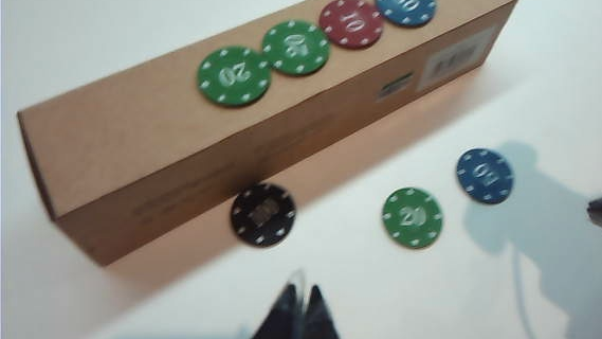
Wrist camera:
What's the sideways correction so the jaws line up with the box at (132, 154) in inches? Just the number. Positive means right.
Answer:
-3.7
Looking at the image, is the chip at (413, 214) situated on the gripper's left or right?
Answer:
right
Please estimate how far the box lies ahead of the gripper tips along its pointing axis. (Unit: inches) Just the number.
Answer:
4.9
In the direction the gripper is pointing, how far off is the chip at (413, 214) in inches? Just the number.
Answer:
6.5
